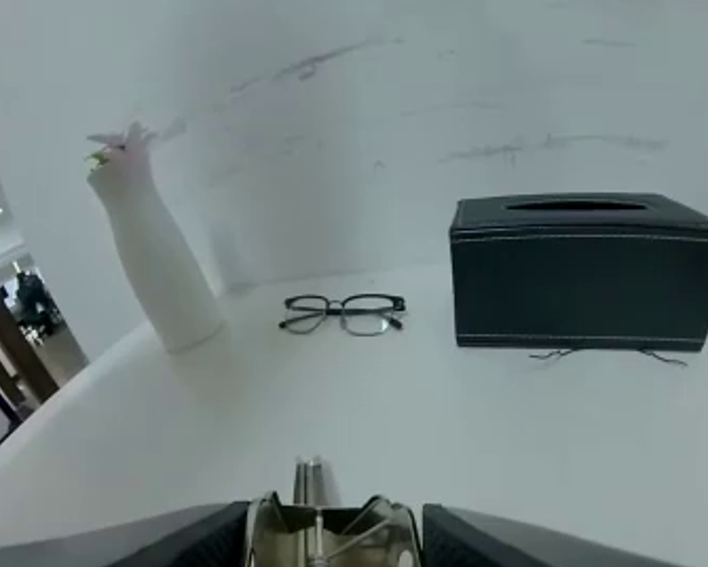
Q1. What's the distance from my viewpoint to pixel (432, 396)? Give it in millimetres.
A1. 206 mm

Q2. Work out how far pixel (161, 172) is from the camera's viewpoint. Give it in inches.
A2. 20 in

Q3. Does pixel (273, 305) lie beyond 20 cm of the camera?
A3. Yes

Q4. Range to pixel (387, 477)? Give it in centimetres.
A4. 15 cm

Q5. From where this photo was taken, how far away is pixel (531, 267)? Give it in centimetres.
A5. 20 cm

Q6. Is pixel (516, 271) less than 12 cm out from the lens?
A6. No

